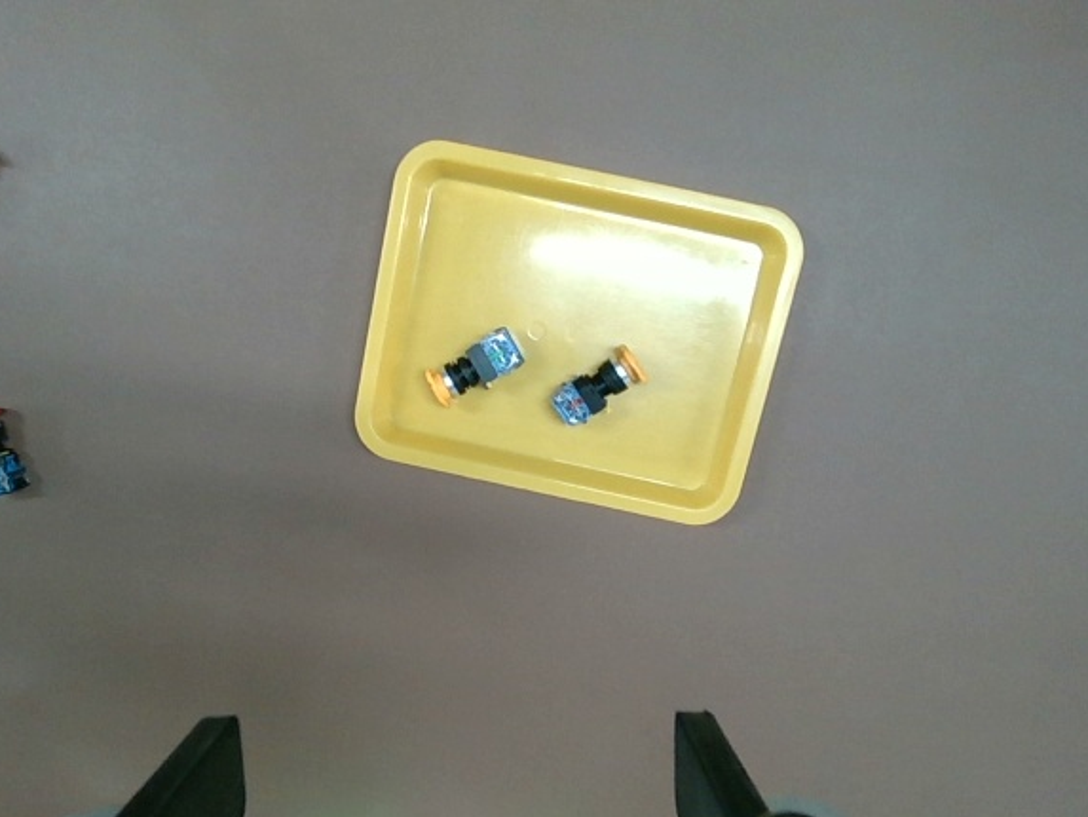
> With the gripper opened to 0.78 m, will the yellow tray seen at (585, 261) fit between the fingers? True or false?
True
